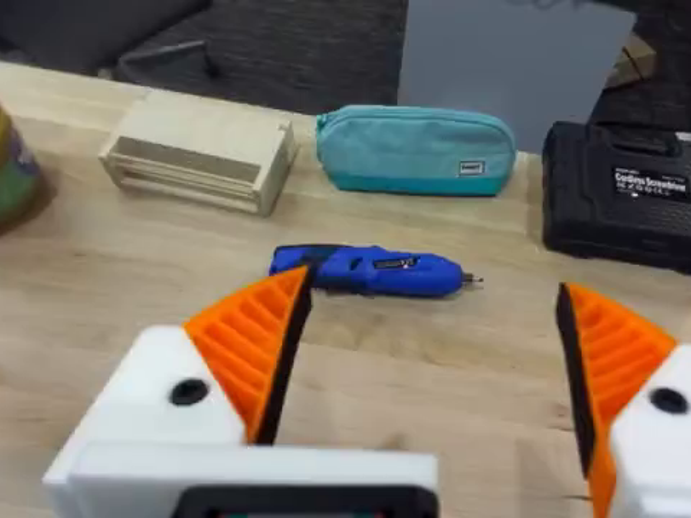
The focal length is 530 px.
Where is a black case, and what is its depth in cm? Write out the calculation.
Position in the image: (641, 196)
Edge pixels: (635, 263), (655, 138)
Apparent size = √((655 - 635)² + (263 - 138)²) = 127 px
Physical size ≈ 15.7 cm
Depth = focal length × physical size / apparent size = 530 × 15.7 / 127 = 65.5 cm
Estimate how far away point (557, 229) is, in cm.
59.4
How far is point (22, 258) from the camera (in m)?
0.569
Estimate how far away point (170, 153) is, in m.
0.600
